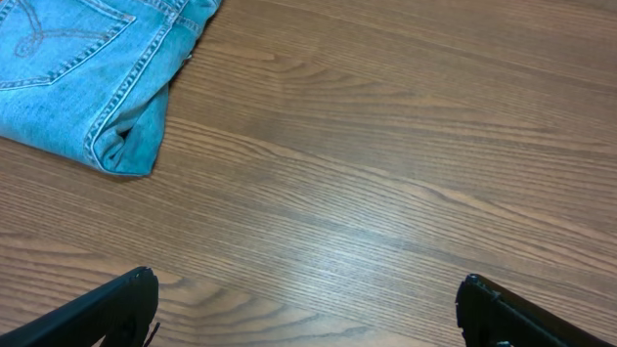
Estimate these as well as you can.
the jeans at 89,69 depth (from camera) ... 322 mm
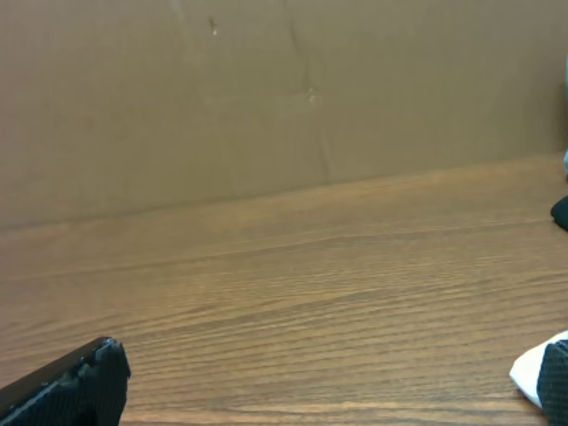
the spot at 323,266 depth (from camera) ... 463 mm
